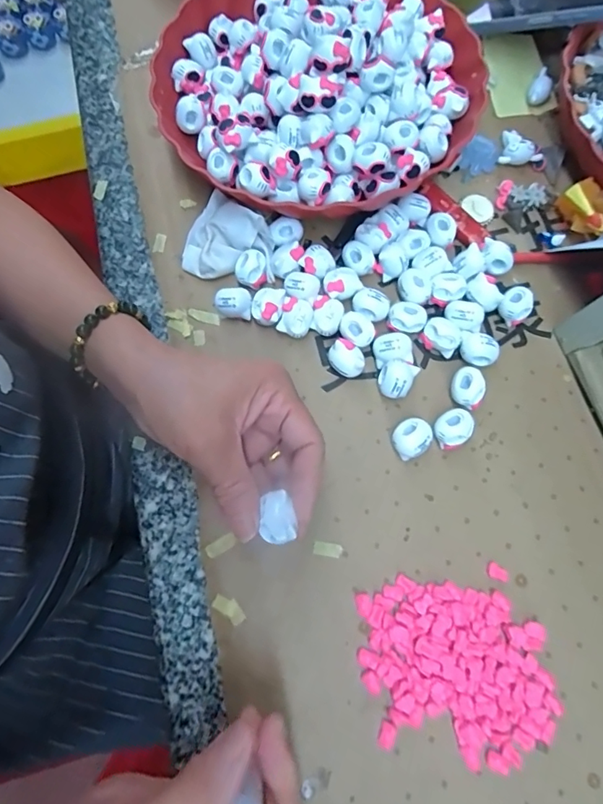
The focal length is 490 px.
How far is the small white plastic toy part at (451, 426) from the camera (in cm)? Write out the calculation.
Edge pixels: (454, 408), (454, 449)
Physical size ≈ 2.6 cm
Size in the image = 449 - 408 = 41 px
Distance from the camera = focal length * physical size / size in the image = 490 * 2.6 / 41 = 31.1 cm
